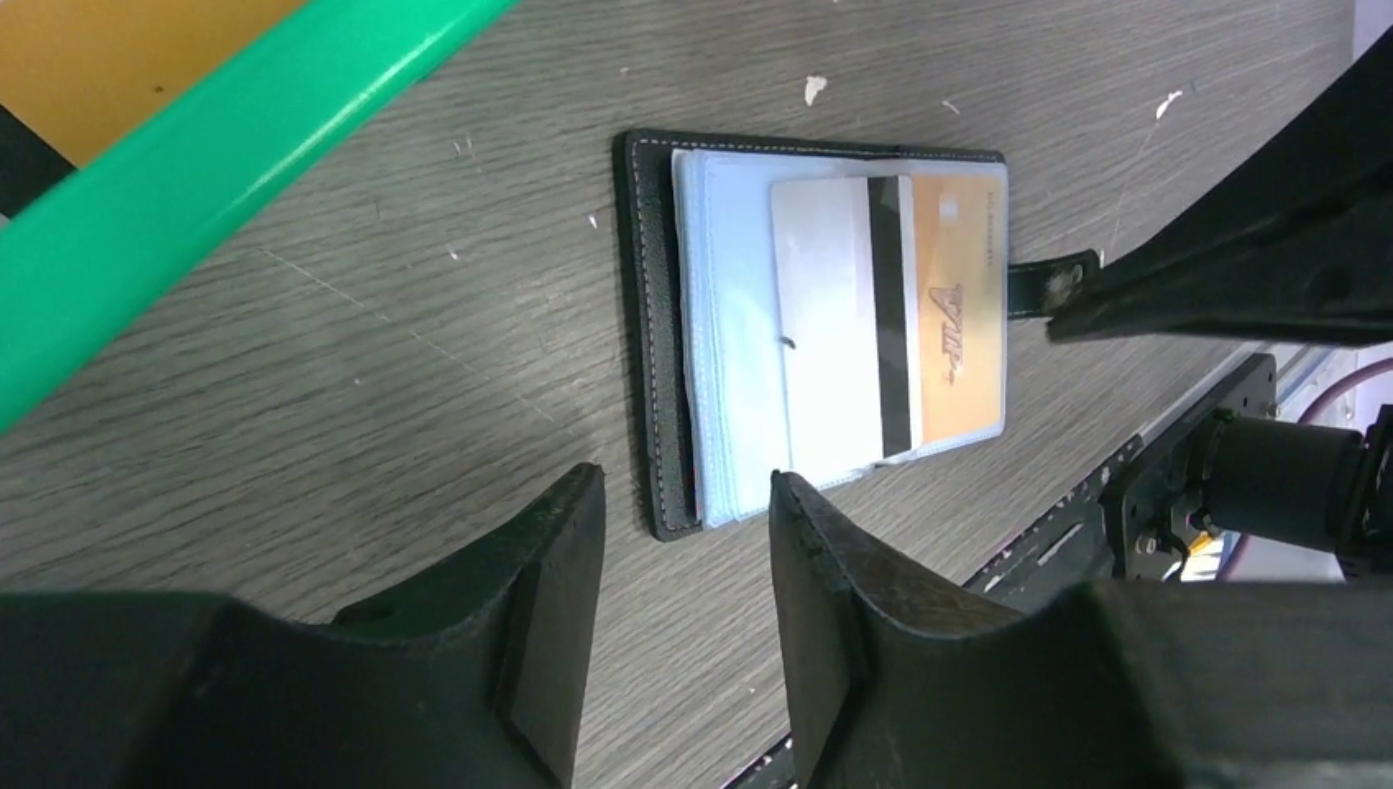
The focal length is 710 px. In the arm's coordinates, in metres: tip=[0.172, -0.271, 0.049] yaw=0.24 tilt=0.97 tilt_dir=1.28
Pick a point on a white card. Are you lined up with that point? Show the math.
White card: pixel (830, 321)
Spot straight below the gripper: (599, 460)
Offset right in the picture ≈ 0.067 m
Offset up in the picture ≈ 0.036 m
Picture right, in the arm's axes = (cos(yaw), sin(yaw)) = (cos(0.24), sin(0.24)) = (0.971, 0.238)
Picture up, in the arm's axes = (-sin(yaw), cos(yaw)) = (-0.238, 0.971)
Move = offset right × picture right + offset up × picture up = 0.067 × (0.971, 0.238) + 0.036 × (-0.238, 0.971) = (0.056, 0.051) m
Target = tip + move = (0.172, -0.271) + (0.056, 0.051) = (0.228, -0.220) m
Distance to move = √(0.056² + 0.051²) = 0.076 m
Lined up (within 0.02 m)? 0.076 ≥ 0.02, so no
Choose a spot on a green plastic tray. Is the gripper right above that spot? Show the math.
Green plastic tray: pixel (248, 133)
Spot straight below the gripper: (599, 460)
Offset right in the picture ≈ -0.079 m
Offset up in the picture ≈ 0.050 m
Picture right, in the arm's axes = (cos(yaw), sin(yaw)) = (cos(0.24), sin(0.24)) = (0.971, 0.238)
Picture up, in the arm's axes = (-sin(yaw), cos(yaw)) = (-0.238, 0.971)
Move = offset right × picture right + offset up × picture up = -0.079 × (0.971, 0.238) + 0.050 × (-0.238, 0.971) = (-0.089, 0.030) m
Target = tip + move = (0.172, -0.271) + (-0.089, 0.030) = (0.083, -0.241) m
Distance to move = √((-0.089)² + 0.030²) = 0.094 m
Lined up (within 0.02 m)? 0.094 ≥ 0.02, so no
